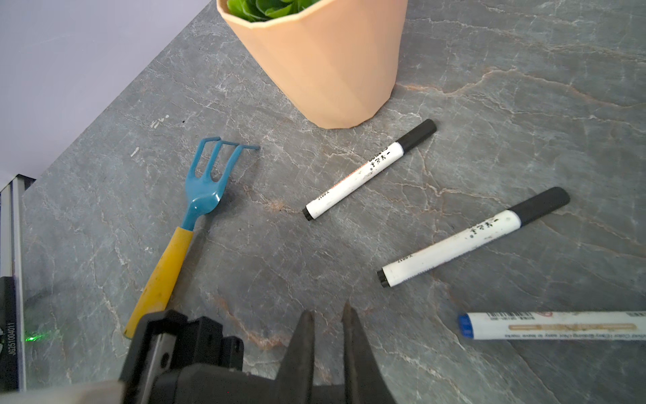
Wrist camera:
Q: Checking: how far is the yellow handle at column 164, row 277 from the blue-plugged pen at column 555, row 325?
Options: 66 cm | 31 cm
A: 31 cm
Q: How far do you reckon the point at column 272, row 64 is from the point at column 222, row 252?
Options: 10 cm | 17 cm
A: 17 cm
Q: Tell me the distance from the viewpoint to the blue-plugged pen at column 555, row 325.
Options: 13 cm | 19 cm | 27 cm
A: 13 cm
